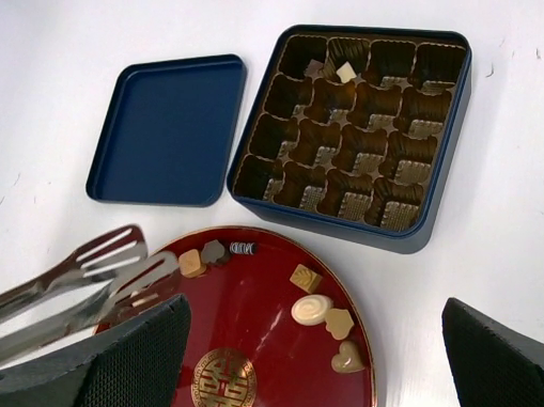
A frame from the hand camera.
- What forward distance along the tool axis separates the fingertips from the blue tin at <347, 227>?
[1] 0.08m [2] 0.16m
- 2
